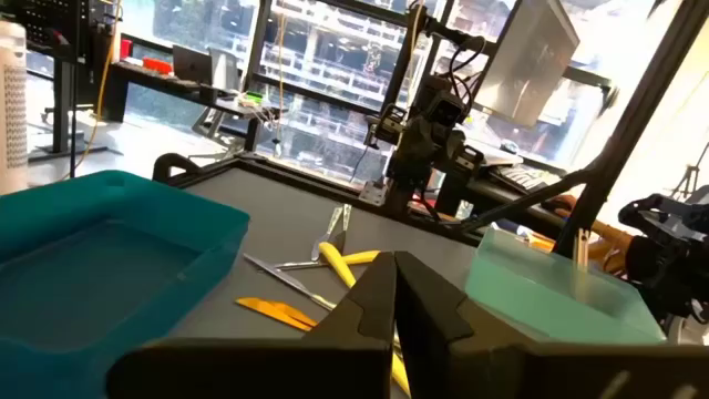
Figure out whether the yellow handle @ (x=328, y=251) lies left or right of the hand.

Left

How far forward is the yellow handle @ (x=328, y=251), measured from the fingertips along where the gripper points? Roughly is fine.

About 38 cm

